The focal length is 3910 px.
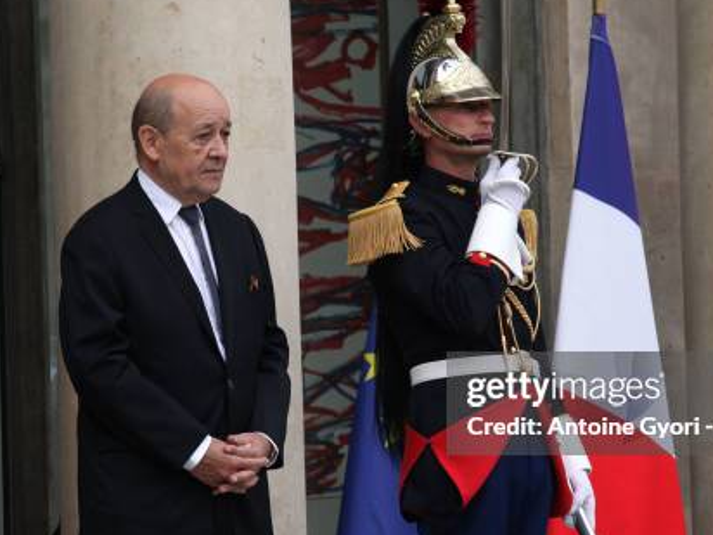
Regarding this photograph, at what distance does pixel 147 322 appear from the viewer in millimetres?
9574

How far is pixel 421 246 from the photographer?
10.7 meters

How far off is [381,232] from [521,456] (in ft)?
2.39

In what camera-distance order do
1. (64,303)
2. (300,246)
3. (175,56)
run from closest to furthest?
(64,303) < (175,56) < (300,246)

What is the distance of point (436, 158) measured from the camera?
1101 cm

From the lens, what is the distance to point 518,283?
10872 mm

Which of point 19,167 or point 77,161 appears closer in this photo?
point 77,161

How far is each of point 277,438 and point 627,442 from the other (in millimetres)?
3043

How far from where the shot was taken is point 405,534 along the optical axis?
12.0m

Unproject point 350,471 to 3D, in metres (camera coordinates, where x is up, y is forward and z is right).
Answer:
(-0.63, 12.01, -0.02)

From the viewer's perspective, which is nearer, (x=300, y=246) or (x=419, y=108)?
(x=419, y=108)

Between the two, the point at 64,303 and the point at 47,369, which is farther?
the point at 47,369

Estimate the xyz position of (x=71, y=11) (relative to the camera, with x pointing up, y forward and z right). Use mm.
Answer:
(787, 12012, -875)

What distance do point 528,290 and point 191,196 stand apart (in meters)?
1.49

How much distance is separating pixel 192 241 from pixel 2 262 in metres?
6.11

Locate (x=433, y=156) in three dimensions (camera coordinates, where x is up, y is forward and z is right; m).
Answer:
(0.31, 11.03, 0.22)

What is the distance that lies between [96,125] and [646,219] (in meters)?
4.12

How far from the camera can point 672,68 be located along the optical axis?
15.7m

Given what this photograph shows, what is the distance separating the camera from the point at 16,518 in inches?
616

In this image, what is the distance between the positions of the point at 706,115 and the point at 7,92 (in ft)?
10.5

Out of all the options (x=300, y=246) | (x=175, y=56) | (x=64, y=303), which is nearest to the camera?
(x=64, y=303)

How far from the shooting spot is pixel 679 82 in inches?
580

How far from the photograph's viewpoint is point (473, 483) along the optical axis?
35.0ft
